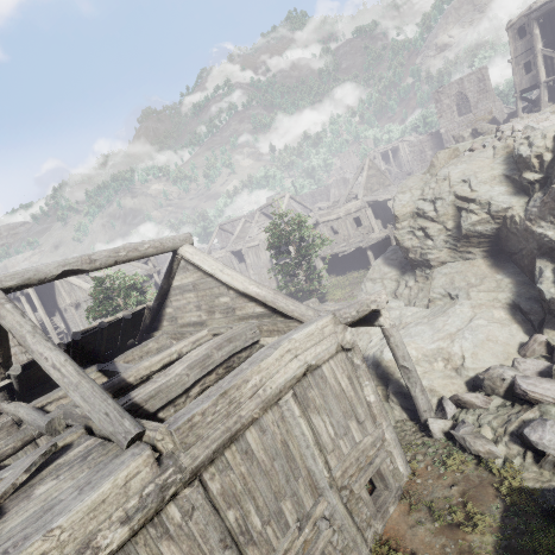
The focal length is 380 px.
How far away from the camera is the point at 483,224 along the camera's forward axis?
1435cm

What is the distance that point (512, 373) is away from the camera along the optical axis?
985 cm

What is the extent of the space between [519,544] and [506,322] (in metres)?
7.51

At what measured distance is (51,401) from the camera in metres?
9.82

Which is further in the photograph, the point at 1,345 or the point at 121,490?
the point at 1,345

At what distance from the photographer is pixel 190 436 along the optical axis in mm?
5462

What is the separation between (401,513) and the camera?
834 cm

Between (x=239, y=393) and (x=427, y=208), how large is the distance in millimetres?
13221

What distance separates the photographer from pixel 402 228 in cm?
1753

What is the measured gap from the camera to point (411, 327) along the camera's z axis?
46.0 feet

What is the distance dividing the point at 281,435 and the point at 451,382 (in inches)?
276

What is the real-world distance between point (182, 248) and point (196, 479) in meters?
6.99

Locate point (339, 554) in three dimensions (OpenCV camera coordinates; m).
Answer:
(1.21, 5.45, 6.94)

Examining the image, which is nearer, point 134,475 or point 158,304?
point 134,475

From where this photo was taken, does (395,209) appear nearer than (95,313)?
Yes

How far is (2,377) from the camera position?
32.8ft

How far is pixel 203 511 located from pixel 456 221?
1436 cm

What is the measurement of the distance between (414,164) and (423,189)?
68.5 meters

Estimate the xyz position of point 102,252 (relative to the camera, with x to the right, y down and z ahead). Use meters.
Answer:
(-4.39, -0.58, 9.64)

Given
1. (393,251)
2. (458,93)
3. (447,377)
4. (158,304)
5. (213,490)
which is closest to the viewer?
(213,490)

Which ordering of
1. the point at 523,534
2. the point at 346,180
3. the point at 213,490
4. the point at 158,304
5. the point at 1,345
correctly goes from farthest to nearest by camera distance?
1. the point at 346,180
2. the point at 158,304
3. the point at 1,345
4. the point at 523,534
5. the point at 213,490

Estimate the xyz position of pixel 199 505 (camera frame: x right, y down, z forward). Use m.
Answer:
(-1.14, 3.33, 5.20)

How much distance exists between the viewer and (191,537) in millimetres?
5105
